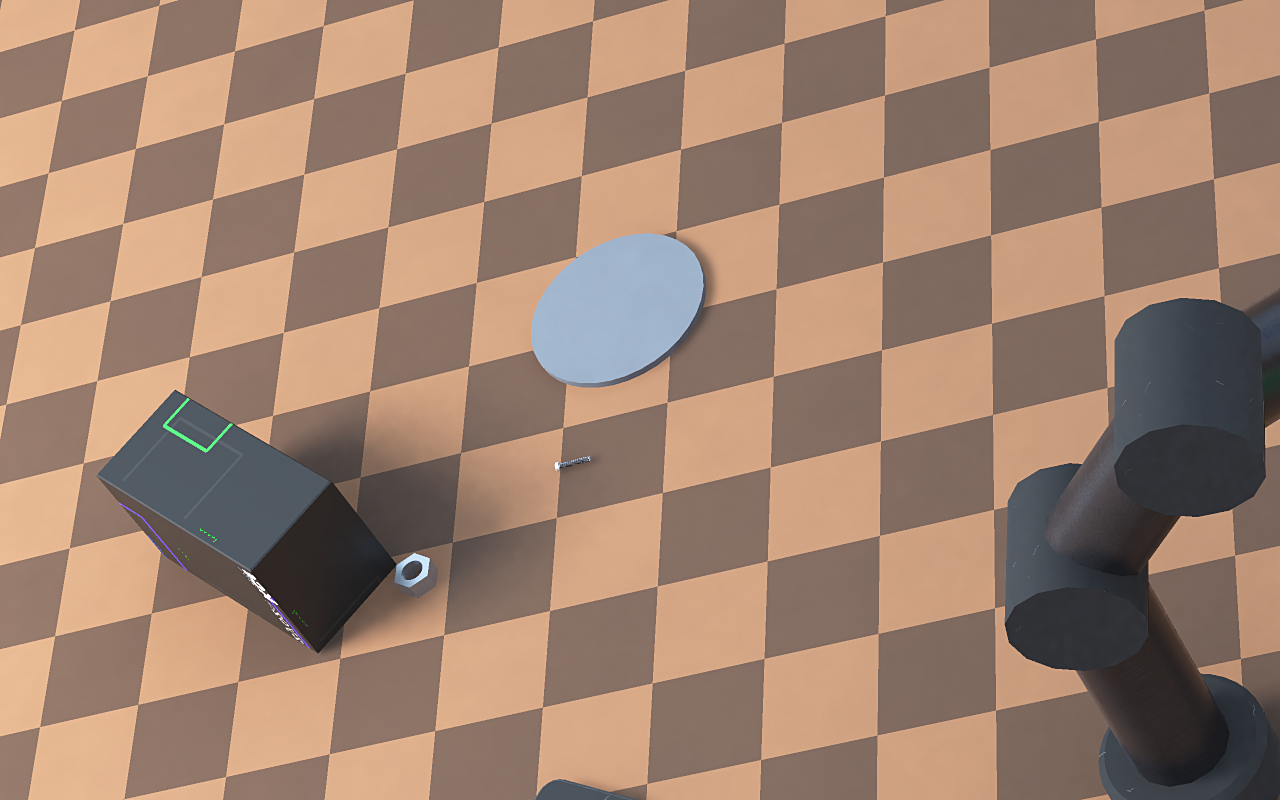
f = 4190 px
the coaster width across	10cm
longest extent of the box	16cm
